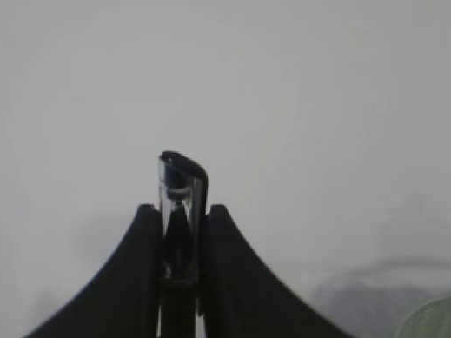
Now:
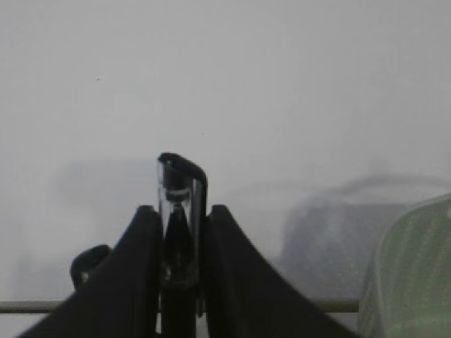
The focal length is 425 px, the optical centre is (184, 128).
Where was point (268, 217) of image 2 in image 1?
hidden
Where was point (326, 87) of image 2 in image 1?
[347, 167]
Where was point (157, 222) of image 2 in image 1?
on the gripper
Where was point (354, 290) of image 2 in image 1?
out of view
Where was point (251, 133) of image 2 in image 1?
[275, 210]
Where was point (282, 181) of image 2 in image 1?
[305, 260]
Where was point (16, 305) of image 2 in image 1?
out of view
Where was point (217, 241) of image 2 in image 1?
on the gripper
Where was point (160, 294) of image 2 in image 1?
on the gripper
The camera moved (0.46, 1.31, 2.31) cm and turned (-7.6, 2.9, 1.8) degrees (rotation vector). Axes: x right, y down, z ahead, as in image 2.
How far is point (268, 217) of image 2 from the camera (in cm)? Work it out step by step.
Match in image 1: hidden, so can't triangulate
Depth ≈ 27.2 cm
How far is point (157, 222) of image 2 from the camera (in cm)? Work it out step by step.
Match in image 1: it moves with the camera, so can't triangulate
Depth ≈ 10.5 cm
